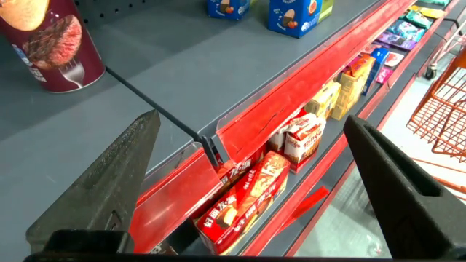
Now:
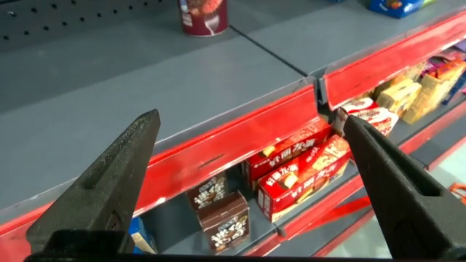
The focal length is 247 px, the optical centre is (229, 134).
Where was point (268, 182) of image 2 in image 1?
[206, 223]
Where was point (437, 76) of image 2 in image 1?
[352, 74]
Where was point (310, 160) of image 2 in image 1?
[248, 186]
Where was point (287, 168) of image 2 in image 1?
[225, 201]
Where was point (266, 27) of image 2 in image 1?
[151, 66]
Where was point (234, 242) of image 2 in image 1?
out of view
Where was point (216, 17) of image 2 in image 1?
[78, 66]
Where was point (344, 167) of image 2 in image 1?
[284, 181]
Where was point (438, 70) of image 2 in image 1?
[352, 69]
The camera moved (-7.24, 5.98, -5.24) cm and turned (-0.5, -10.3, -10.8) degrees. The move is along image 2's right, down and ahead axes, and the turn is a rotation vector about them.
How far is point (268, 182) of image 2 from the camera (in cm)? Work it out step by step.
In image 1: (206, 223)
Lens distortion: small
Corrected for the turn = (206, 223) rotated by (0.5, 10.3, 10.8) degrees = (234, 218)
Shift in y = 218 - 182 = 36 px
Pixels from centre = 218 - 134 = 84 px
Depth = (focal length * move down - pixels from centre * move ahead) / shift = (247 * 5.98 - 84 * (-5.24)) / 36 = (1477.06 - (-440.16)) / 36 = 1917.22 / 36 = 53.3 cm
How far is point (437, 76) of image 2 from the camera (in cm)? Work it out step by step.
In image 1: (352, 74)
Lens distortion: small
Corrected for the turn = (352, 74) rotated by (0.5, 10.3, 10.8) degrees = (425, 96)
Shift in y = 96 - 76 = 20 px
Pixels from centre = 96 - 134 = -38 px
Depth = (focal length * move down - pixels from centre * move ahead) / shift = (247 * 5.98 - (-38) * (-5.24)) / 20 = (1477.06 - 199.12) / 20 = 1277.94 / 20 = 63.9 cm
